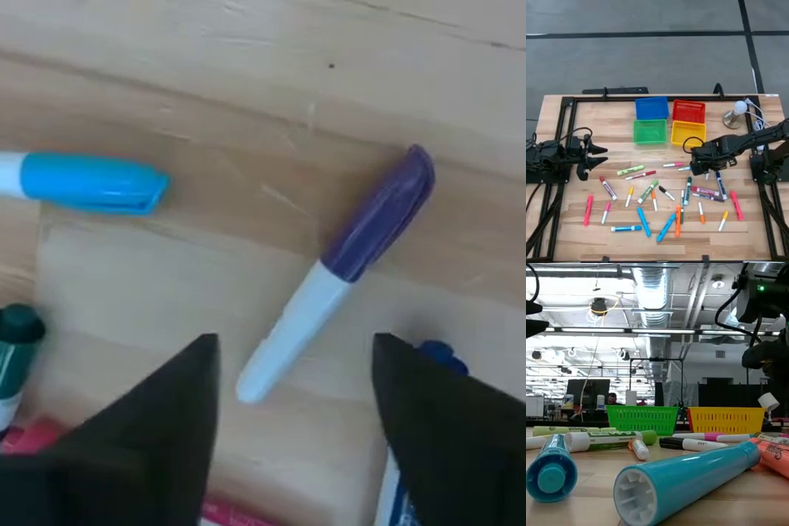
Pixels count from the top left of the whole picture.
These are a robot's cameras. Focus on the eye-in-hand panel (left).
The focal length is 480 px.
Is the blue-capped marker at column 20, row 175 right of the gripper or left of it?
left
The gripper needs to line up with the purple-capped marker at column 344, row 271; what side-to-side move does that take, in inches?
0.6 in to the right
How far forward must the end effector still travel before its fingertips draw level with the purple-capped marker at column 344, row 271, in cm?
2.4 cm
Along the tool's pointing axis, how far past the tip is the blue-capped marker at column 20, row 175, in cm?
3.1 cm
